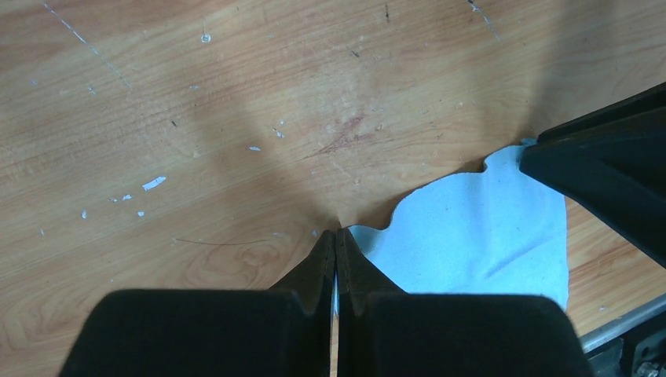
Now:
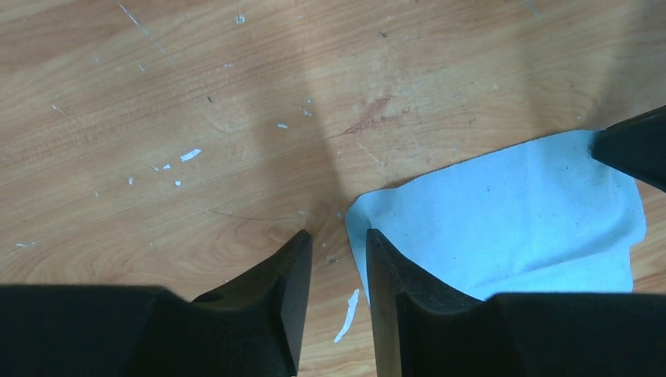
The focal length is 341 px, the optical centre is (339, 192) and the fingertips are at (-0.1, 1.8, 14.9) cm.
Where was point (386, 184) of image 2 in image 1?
[361, 202]
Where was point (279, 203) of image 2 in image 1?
[254, 226]
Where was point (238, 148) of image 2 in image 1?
[207, 173]
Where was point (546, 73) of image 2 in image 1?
[504, 90]
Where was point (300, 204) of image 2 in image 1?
[275, 226]
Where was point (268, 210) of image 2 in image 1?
[242, 234]
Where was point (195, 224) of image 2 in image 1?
[162, 254]
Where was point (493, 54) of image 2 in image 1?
[458, 73]
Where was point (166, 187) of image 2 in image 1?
[127, 218]
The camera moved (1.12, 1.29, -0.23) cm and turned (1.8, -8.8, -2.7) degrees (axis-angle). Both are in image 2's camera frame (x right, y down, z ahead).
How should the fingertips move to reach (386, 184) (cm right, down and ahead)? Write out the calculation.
In image 1: (361, 202)
Lens distortion: small
Without the rotation = (361, 202) rotated by (-1.8, 8.8, 2.7) degrees = (414, 215)
Parallax in y = 215 − 184 = 31 px
Pixels from centre = 215 − 192 = 23 px
Depth = (focal length × move down − pixels from centre × move ahead) / parallax = (341 × 1.29 − 23 × (-0.23)) / 31 = (439.89 − (-5.29)) / 31 = 445.18 / 31 = 14.4 cm
Right of the camera = (x − centre x) × depth / focal length = (386 − 339) × 14.4 / 341 = 2.0 cm
Down from the camera = (y − centre y) × depth / focal length = (184 − 192) × 14.4 / 341 = -0.3 cm
Offset = (right, down, depth) − fingertips = (2.0, -0.3, 14.4) − (-0.1, 1.8, 14.9) = (2.1, -2.1, -0.5) cm
Between the fingers? no
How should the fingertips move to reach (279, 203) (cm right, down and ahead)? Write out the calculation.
In image 1: (254, 226)
Lens distortion: small
Without the rotation = (254, 226) rotated by (-1.8, 8.8, 2.7) degrees = (306, 233)
Parallax in y = 233 − 203 = 30 px
Pixels from centre = 233 − 192 = 41 px
Depth = (focal length × move down − pixels from centre × move ahead) / parallax = (341 × 1.29 − 41 × (-0.23)) / 30 = (439.89 − (-9.43)) / 30 = 449.32 / 30 = 15.0 cm
Right of the camera = (x − centre x) × depth / focal length = (279 − 339) × 15.0 / 341 = -2.6 cm
Down from the camera = (y − centre y) × depth / focal length = (203 − 192) × 15.0 / 341 = 0.5 cm
Offset = (right, down, depth) − fingertips = (-2.6, 0.5, 15.0) − (-0.1, 1.8, 14.9) = (-2.5, -1.3, 0.1) cm
Between the fingers? maybe
